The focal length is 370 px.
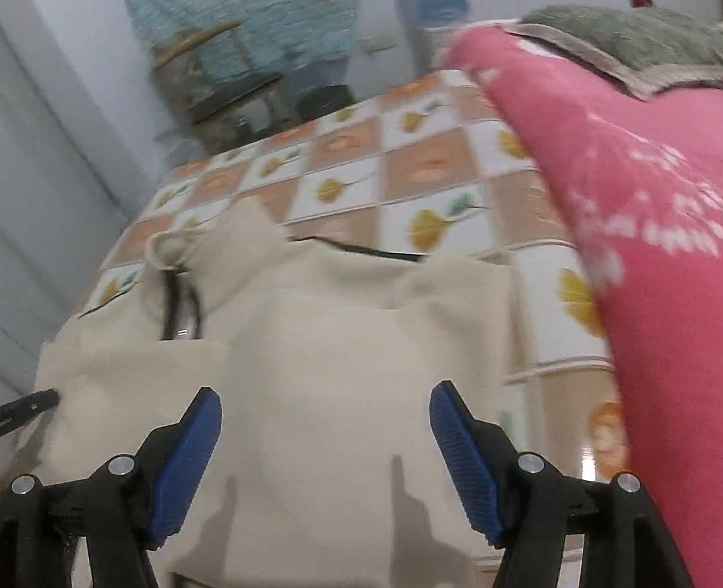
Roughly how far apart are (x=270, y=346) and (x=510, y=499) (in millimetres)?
172

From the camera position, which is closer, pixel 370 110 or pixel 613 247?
pixel 613 247

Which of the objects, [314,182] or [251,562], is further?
[314,182]

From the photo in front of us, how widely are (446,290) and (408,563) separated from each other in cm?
16.0

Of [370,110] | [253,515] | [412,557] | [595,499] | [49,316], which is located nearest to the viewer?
[595,499]

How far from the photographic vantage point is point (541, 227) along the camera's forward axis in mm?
248

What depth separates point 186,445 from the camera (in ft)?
0.262

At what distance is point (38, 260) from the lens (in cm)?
107.5

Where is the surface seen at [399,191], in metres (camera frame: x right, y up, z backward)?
(0.038, 0.098, -0.345)

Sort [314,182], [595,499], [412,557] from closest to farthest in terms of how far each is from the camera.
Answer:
1. [595,499]
2. [412,557]
3. [314,182]

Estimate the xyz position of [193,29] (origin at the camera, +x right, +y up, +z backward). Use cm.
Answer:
(-84.8, 143.0, -144.1)

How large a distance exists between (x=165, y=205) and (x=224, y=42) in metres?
1.601

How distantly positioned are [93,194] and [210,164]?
142.4cm

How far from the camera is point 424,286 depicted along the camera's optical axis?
0.792 feet

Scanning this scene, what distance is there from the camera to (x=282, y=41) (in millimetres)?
1551

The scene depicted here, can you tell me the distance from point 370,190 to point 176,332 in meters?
0.231

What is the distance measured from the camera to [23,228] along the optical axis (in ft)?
3.285

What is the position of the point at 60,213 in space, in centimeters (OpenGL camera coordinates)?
(-132.8, 37.0, -121.0)

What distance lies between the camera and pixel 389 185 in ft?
1.171

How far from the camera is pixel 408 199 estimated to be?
1.090 feet

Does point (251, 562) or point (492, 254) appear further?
point (492, 254)

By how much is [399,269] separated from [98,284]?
0.431 meters

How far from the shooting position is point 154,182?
5.235 feet
